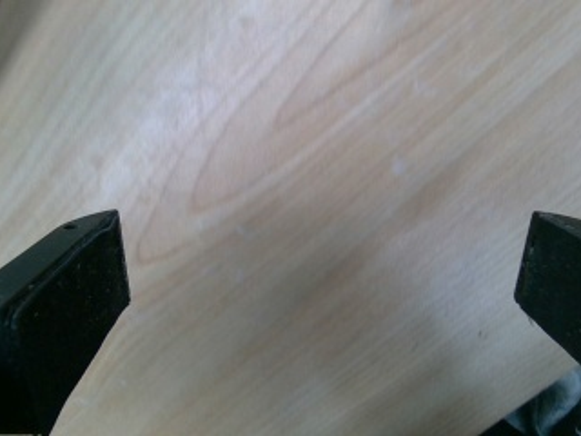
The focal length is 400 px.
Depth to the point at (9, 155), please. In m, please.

0.134

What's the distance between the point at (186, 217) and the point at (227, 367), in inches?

2.3

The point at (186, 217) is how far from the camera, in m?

0.134

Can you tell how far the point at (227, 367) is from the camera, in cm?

14.3

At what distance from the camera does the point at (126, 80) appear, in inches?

5.0

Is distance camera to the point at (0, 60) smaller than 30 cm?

yes

